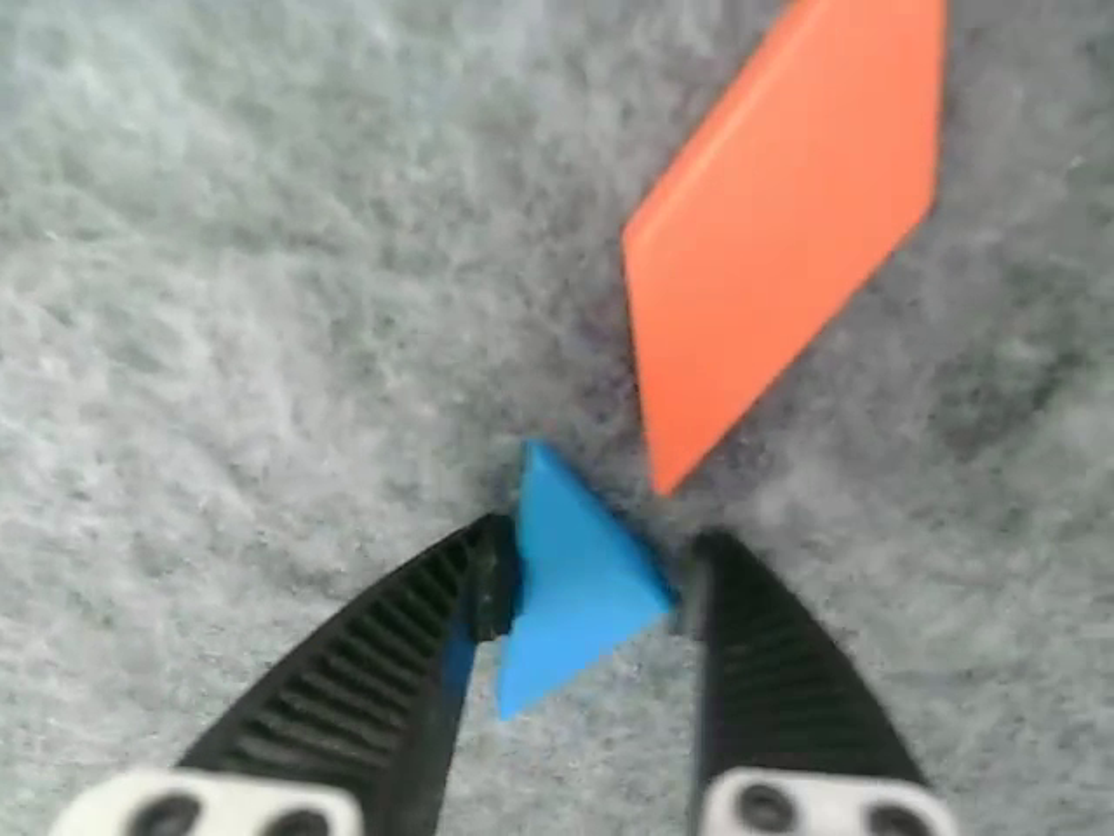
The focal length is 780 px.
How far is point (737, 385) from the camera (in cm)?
9.8
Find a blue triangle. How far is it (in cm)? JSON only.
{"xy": [575, 601], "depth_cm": 11.5}
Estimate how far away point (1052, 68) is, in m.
0.087
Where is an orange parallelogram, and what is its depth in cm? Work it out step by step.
Pixel: (784, 229)
Endpoints: (678, 154), (858, 289)
Span in pixels = sqrt((858 - 678)^2 + (289 - 154)^2) = 225 px
Real span ≈ 2.6 cm
Distance = focal length * real span / span in pixels = 780 * 2.6 / 225 = 9.0 cm
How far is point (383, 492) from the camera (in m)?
0.116
